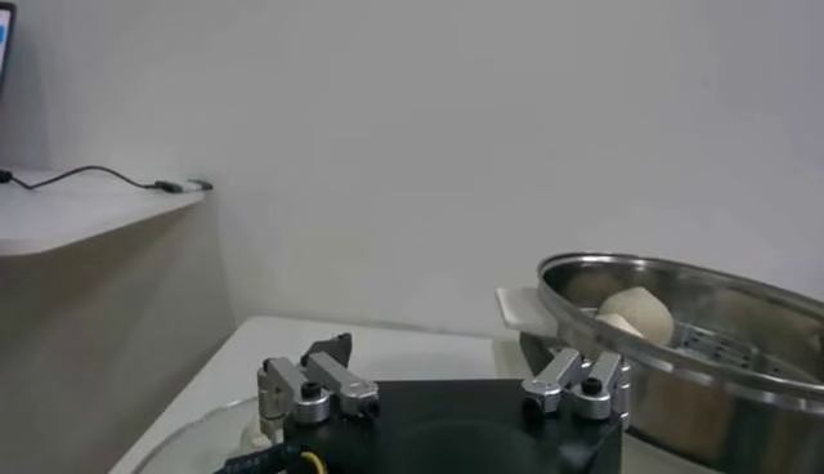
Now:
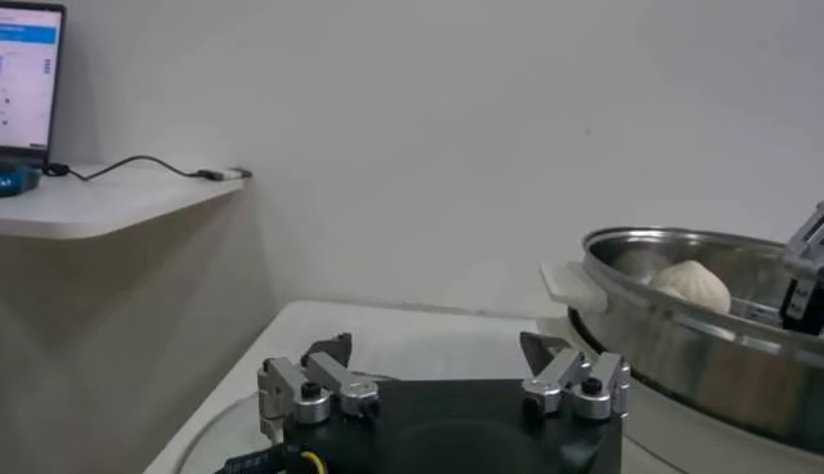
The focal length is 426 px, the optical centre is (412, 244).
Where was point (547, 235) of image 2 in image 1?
[508, 254]
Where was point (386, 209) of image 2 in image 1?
[350, 225]
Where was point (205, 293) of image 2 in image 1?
[160, 306]
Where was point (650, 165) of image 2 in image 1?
[605, 190]
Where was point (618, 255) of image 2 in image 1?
[572, 280]
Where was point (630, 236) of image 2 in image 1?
[582, 262]
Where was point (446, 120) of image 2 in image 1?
[411, 140]
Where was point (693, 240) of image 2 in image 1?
[640, 266]
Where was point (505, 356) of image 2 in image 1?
[464, 374]
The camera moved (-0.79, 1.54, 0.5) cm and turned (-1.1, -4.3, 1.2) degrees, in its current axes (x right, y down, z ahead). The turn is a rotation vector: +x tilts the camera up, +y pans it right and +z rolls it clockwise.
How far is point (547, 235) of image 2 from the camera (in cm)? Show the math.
In image 1: (508, 254)
Lens distortion: small
Without the rotation = (508, 254) rotated by (1.1, 4.3, -1.2) degrees = (542, 244)
Shift in y = 244 - 235 = 9 px, too small to triangulate
Depth by eye ≈ 71.9 cm
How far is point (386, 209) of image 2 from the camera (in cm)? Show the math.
In image 1: (350, 225)
Lens distortion: small
Without the rotation = (350, 225) rotated by (1.1, 4.3, -1.2) degrees = (382, 218)
Shift in y = 218 - 209 = 9 px, too small to triangulate
Depth by eye ≈ 73.8 cm
